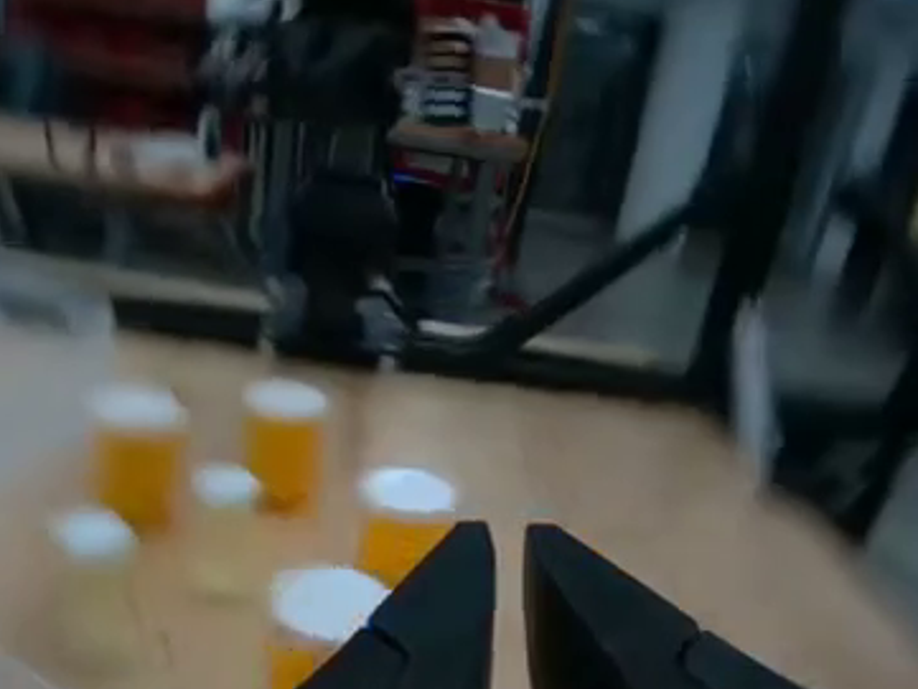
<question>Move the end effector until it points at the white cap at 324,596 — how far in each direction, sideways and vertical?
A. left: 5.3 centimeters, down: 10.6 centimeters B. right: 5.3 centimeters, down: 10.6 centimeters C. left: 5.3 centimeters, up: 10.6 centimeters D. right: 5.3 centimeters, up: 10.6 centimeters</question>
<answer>A</answer>
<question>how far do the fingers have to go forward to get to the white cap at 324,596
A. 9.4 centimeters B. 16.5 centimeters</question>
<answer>B</answer>
